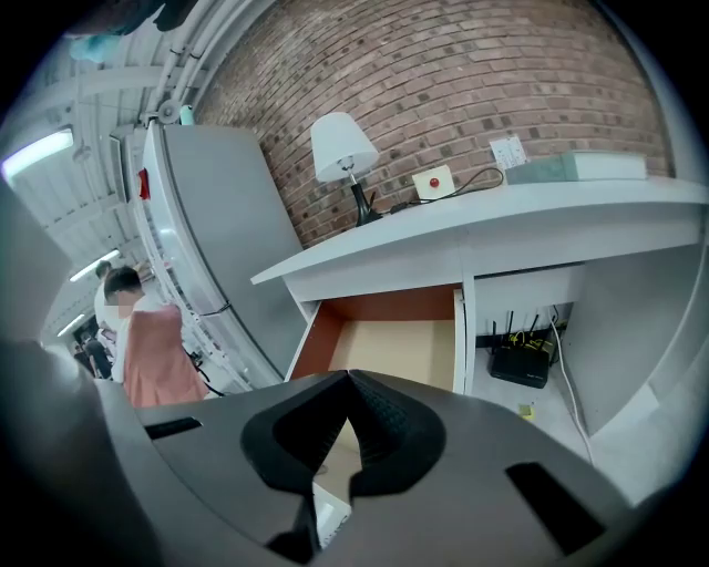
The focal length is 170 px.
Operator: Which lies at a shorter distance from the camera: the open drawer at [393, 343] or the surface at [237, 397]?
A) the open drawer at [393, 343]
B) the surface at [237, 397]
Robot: B) the surface at [237, 397]
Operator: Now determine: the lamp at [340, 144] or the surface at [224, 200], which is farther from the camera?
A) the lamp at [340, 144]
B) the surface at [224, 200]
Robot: B) the surface at [224, 200]
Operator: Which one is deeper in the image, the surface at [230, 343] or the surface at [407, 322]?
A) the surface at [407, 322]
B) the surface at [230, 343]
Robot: B) the surface at [230, 343]
